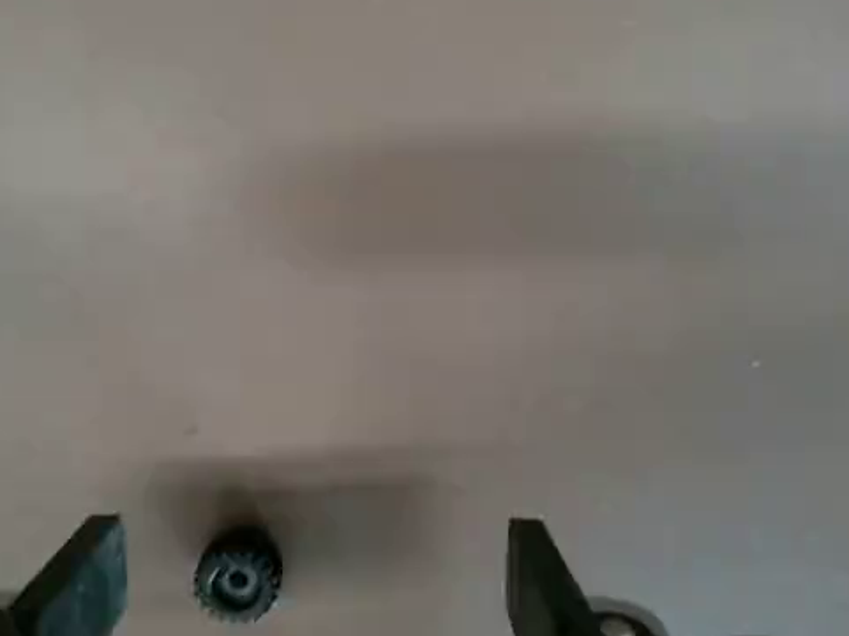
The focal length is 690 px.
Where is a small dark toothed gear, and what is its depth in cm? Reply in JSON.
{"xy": [237, 582], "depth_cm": 17.6}
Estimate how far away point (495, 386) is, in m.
0.174
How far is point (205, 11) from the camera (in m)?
0.159
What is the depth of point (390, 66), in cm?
16.1
